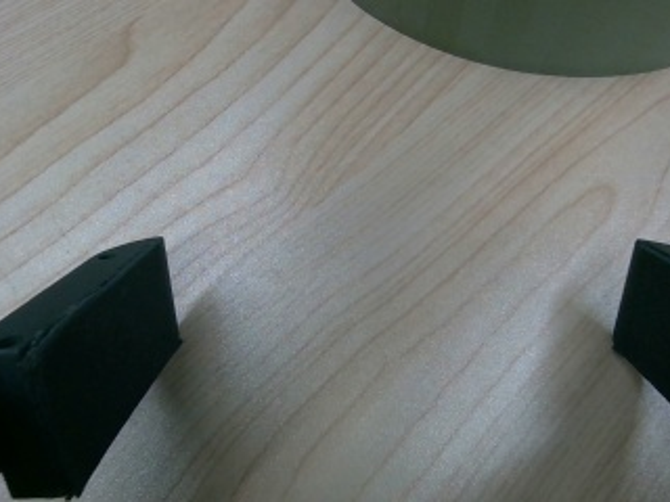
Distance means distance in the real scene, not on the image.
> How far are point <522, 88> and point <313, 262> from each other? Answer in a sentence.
I get 3.0 inches.
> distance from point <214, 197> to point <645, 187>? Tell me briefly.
About 4.2 inches apart.
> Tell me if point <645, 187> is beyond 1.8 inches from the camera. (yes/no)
Yes
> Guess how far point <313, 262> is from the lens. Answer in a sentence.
The camera is 4.1 inches from point <313, 262>.
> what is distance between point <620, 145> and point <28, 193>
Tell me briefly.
Roughly 5.9 inches in a straight line.
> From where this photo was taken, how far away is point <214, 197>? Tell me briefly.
Approximately 4.4 inches.
